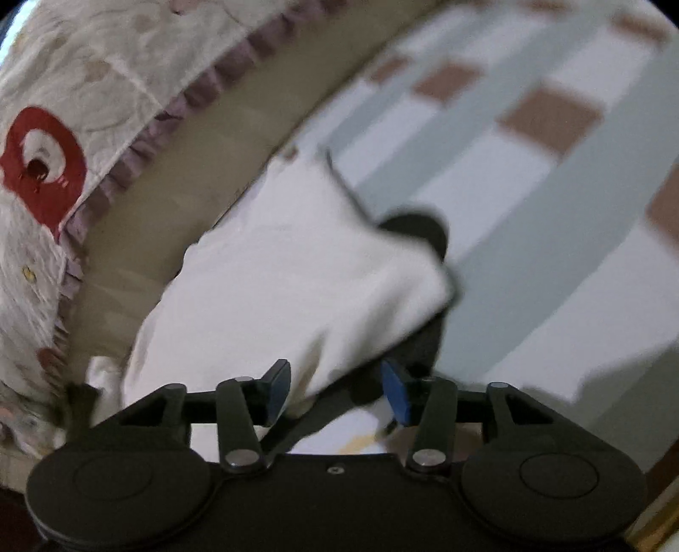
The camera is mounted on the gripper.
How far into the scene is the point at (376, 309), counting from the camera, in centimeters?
16.6 cm
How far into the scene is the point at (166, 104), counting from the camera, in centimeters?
34.7 cm
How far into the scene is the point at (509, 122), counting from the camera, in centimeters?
18.9 cm
